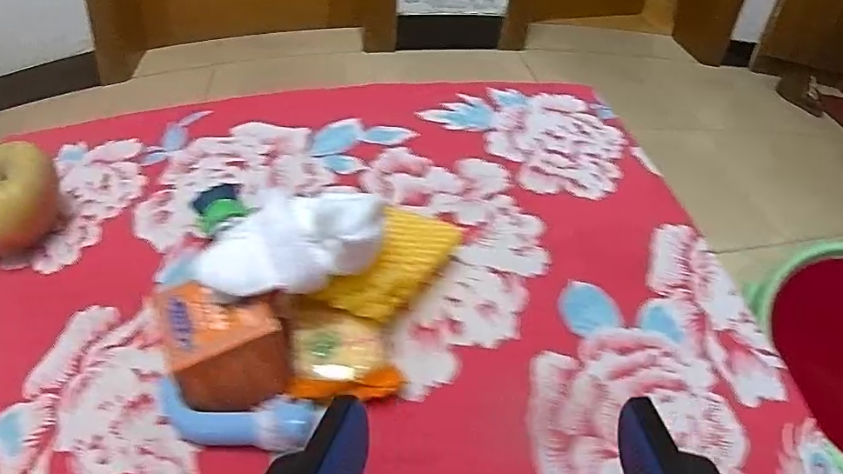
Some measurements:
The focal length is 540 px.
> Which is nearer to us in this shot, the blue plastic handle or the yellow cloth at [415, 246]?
blue plastic handle
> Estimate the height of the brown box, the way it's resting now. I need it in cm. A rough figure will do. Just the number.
5
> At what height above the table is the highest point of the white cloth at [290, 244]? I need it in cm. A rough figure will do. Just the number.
8
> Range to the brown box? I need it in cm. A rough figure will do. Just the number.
18
